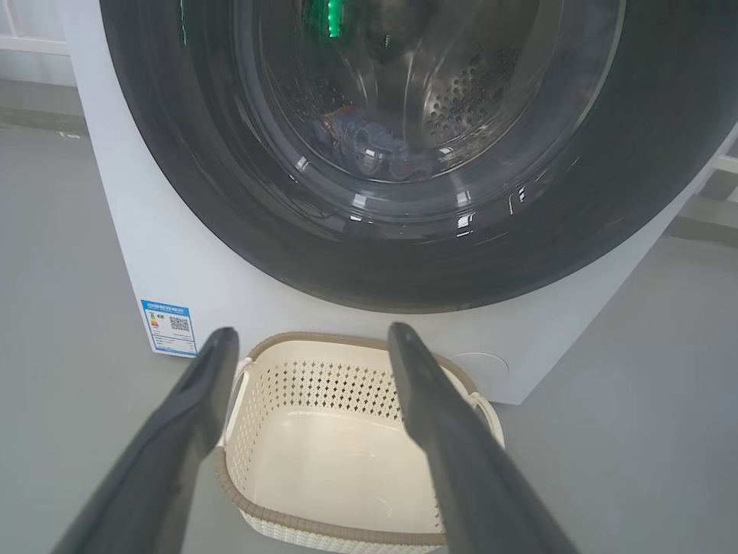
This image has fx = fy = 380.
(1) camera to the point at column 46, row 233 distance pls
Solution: 0.653 meters.
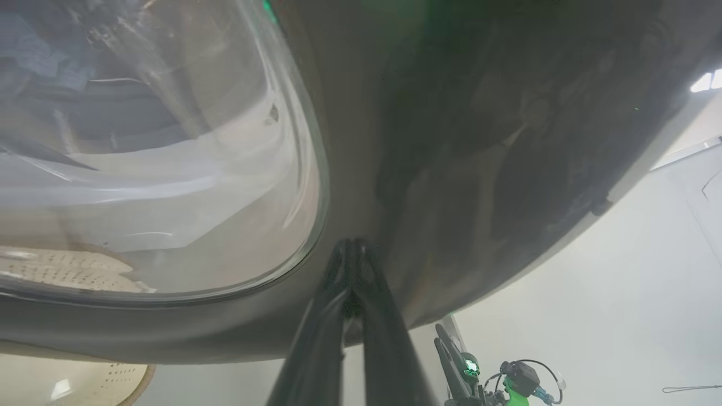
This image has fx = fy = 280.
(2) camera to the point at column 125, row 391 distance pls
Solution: 0.362 meters.
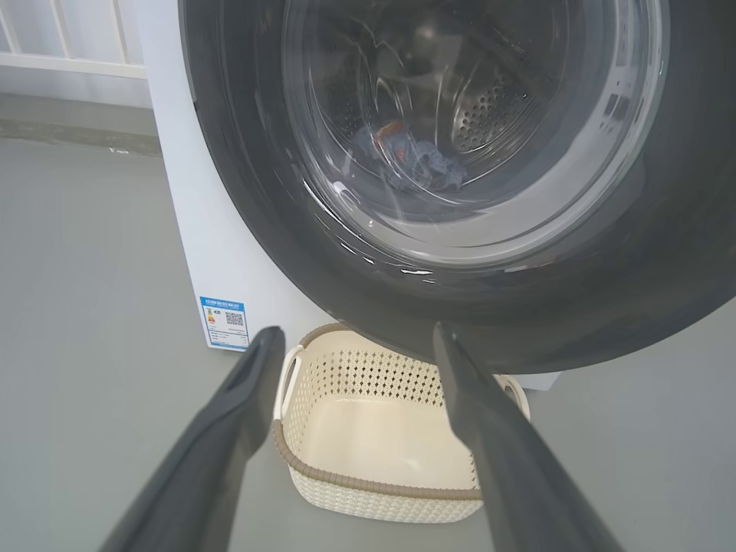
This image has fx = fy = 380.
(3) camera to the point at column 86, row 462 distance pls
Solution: 0.460 meters.
